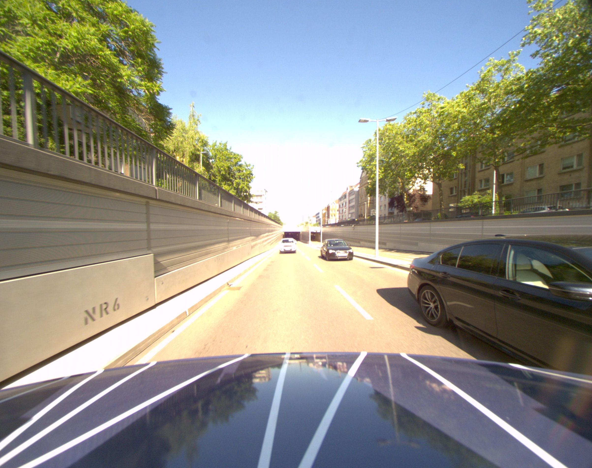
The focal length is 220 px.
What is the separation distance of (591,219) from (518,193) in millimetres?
22604

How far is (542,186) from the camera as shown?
85.2 feet

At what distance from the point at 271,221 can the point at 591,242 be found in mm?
32028

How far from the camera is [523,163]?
92.2 ft

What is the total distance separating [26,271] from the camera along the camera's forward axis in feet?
7.48

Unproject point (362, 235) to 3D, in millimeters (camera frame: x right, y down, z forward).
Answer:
(12702, 314, 43575)

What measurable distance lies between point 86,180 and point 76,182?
0.56 feet

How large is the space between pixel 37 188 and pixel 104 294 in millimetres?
1659

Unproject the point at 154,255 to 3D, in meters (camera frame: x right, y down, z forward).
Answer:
(-2.98, 0.45, 4.57)

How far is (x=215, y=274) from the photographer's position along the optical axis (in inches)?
323

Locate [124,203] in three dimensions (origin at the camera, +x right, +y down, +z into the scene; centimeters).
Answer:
(-285, -50, 361)

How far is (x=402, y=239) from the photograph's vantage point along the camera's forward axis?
28.5 metres

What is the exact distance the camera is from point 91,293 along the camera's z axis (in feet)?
9.86

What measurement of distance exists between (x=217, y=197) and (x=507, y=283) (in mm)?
9128

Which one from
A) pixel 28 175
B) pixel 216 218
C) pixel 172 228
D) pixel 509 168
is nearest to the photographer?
pixel 28 175

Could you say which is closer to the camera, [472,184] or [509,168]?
[509,168]

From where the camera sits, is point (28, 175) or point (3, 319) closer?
point (3, 319)

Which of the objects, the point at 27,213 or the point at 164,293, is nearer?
the point at 27,213

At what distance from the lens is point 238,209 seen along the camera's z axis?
13.5 metres

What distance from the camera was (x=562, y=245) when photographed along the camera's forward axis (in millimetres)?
12017

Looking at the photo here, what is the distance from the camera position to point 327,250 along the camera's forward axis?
15.3 metres

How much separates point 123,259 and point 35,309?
142 cm

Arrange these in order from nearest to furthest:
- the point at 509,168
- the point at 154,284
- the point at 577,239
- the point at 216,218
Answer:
the point at 154,284, the point at 216,218, the point at 577,239, the point at 509,168
